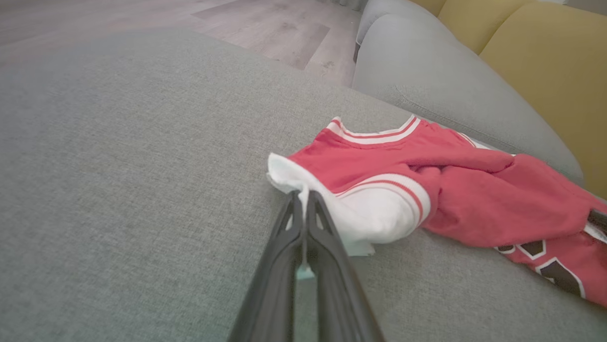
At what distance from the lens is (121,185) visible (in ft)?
0.50

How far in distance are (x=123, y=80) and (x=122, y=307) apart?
207 mm

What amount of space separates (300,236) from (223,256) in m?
0.08

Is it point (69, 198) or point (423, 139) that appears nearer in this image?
point (69, 198)

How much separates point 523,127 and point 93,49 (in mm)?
808

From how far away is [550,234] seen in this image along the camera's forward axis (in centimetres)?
18.8

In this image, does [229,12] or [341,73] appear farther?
[229,12]

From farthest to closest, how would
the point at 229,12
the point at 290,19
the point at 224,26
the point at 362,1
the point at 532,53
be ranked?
the point at 362,1
the point at 290,19
the point at 229,12
the point at 224,26
the point at 532,53

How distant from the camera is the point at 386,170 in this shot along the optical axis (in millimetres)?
156

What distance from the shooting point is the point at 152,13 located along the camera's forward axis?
1275 mm

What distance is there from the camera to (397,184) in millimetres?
138

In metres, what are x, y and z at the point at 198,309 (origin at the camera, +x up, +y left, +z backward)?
(-0.069, 0.053, -0.119)

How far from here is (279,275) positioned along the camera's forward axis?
64 millimetres

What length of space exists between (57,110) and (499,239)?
357mm

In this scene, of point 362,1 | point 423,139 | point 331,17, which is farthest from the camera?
point 362,1

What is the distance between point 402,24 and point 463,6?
1.16m

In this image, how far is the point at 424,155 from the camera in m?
0.19

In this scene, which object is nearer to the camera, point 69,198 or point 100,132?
point 69,198

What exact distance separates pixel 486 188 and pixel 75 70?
38.1 centimetres

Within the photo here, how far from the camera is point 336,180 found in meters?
0.17

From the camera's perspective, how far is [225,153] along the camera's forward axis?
0.19m

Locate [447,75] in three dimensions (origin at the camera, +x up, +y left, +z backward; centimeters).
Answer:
(24.7, -37.2, -63.2)

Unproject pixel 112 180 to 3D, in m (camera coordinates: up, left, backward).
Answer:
(-0.006, 0.121, -0.152)
